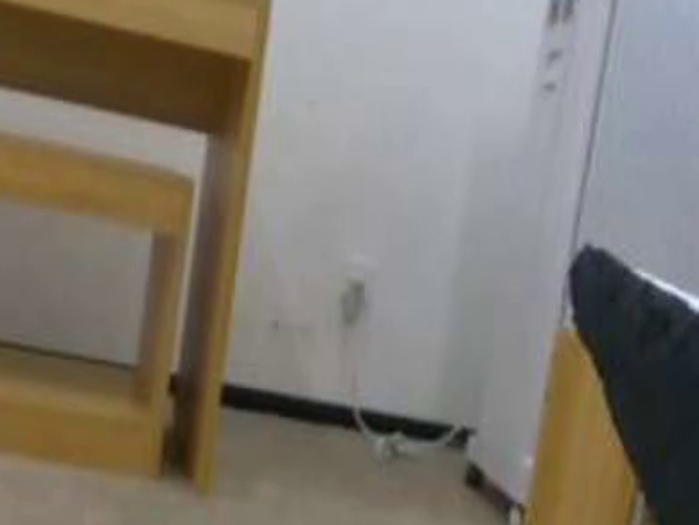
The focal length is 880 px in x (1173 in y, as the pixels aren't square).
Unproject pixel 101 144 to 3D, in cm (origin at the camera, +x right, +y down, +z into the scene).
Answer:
(-65.3, -23.6, 222.3)

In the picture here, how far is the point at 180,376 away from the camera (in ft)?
6.16

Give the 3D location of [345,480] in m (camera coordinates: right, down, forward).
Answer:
(-0.015, 0.379, 2.046)

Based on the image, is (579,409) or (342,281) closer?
(579,409)

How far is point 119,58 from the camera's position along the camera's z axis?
1.78m

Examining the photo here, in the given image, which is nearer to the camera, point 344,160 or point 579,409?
point 579,409

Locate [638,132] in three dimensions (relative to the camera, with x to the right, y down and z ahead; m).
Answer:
(0.592, -0.206, 2.019)

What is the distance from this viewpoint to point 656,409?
4.79 inches

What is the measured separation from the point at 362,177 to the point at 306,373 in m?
0.43

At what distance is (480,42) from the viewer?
2.51 meters

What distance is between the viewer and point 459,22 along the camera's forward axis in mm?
2485

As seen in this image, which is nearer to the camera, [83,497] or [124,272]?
[83,497]

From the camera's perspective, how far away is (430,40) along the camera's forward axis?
8.076 ft

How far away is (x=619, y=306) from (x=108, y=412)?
1636 mm

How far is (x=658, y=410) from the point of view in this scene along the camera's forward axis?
0.400 ft

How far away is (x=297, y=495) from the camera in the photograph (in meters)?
1.85

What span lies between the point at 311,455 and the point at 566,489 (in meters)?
0.65

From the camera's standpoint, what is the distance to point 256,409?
236.9 cm

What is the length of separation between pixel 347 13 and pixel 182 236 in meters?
0.90

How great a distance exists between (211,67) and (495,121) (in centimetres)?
99.4

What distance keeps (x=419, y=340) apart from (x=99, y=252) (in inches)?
35.86
